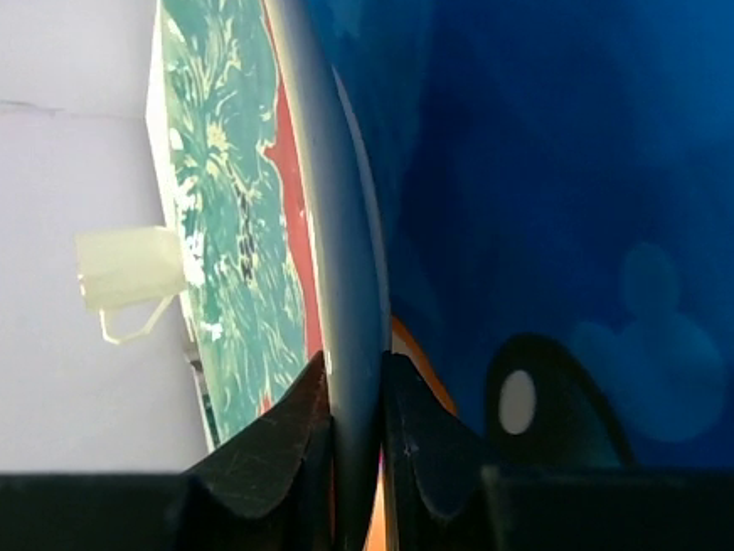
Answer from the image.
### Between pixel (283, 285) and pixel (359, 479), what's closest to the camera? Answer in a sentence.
Of pixel (359, 479) and pixel (283, 285), the one nearer the lens is pixel (359, 479).

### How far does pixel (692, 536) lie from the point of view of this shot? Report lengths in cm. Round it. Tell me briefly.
The photo places pixel (692, 536) at a depth of 3 centimetres.

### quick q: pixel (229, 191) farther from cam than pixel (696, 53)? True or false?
true

